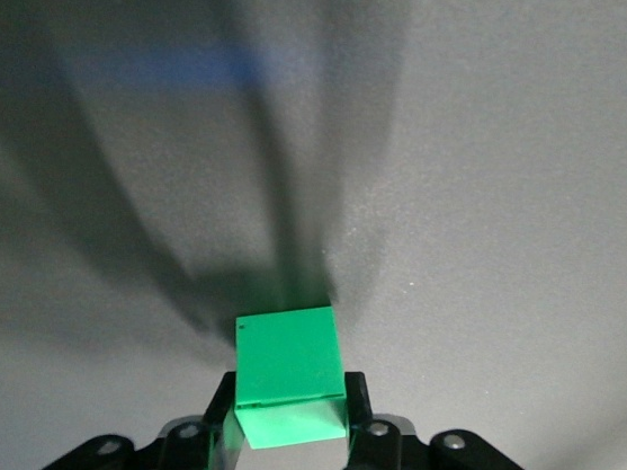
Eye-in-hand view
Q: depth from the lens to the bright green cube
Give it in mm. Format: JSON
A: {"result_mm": 137}
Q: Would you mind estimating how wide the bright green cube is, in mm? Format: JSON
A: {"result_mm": 34}
